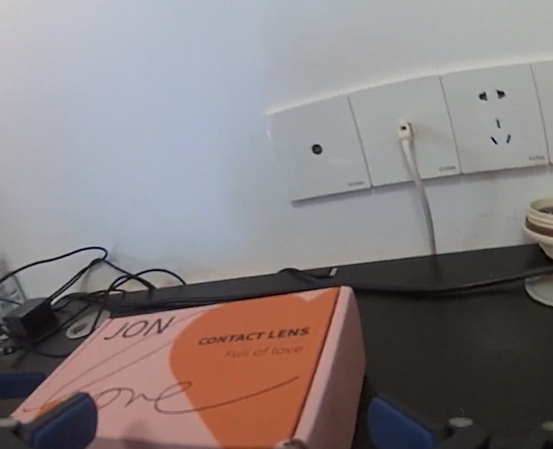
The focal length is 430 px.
Please report the distance between the lens and the point at 520,291. In centimetres, please. Digits only. -> 27.5
Please report the distance between the lens and the point at 286,289. In centimetres, please. Digits only. -> 39.6
Please report the distance between the lens and the point at 350,180. In centimetres, please. Digits only. -> 39.9
Please report the distance between the lens and the point at 283,127. In centimetres, please. Digits only. -> 40.9
Please report the distance between the lens and the point at 101,96. In centimetres, please. Digits only. -> 47.8
Please report the distance between the lens and the point at 355,341. In centimetres, please. Digits only. -> 21.1
